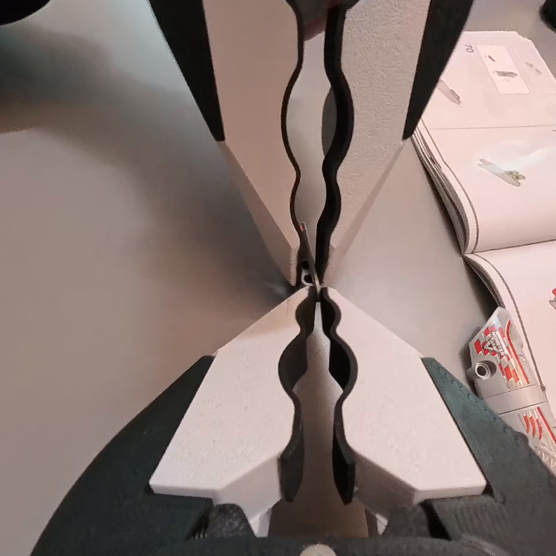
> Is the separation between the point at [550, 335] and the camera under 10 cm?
no
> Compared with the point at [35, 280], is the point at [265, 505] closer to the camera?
yes
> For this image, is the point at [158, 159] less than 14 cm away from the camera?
no
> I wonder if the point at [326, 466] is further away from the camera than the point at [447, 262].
no
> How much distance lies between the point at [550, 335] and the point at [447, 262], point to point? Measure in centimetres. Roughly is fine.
approx. 6 cm
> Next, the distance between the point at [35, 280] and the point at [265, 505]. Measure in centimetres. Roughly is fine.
approx. 16 cm
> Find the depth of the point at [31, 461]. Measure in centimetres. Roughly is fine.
approx. 14 cm
